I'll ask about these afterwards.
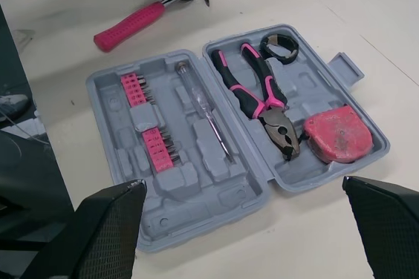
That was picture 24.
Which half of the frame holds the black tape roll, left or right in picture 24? right
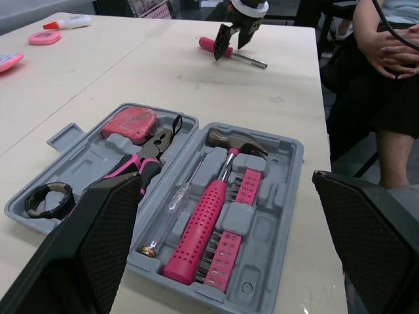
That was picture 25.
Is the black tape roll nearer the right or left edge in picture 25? left
